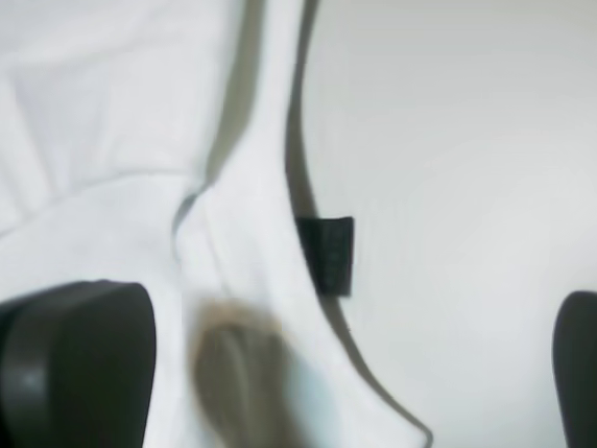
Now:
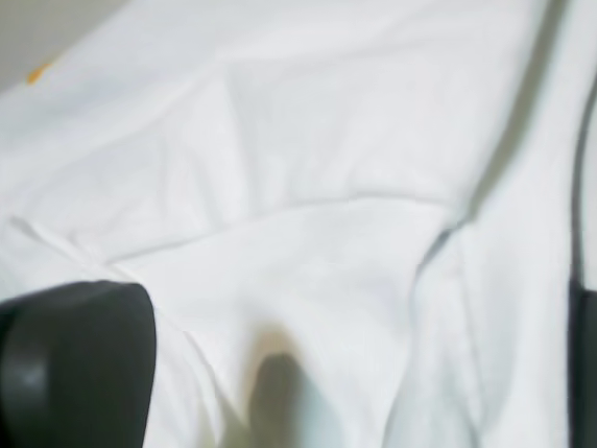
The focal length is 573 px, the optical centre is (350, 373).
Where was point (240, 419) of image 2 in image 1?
hidden
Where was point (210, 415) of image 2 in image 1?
hidden
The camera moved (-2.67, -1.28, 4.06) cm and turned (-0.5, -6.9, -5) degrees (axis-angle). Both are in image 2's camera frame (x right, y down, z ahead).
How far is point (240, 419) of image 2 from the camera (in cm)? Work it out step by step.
Match in image 1: hidden, so can't triangulate
Depth by eye ≈ 14.9 cm
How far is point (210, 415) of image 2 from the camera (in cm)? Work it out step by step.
Match in image 1: hidden, so can't triangulate
Depth by eye ≈ 15.5 cm
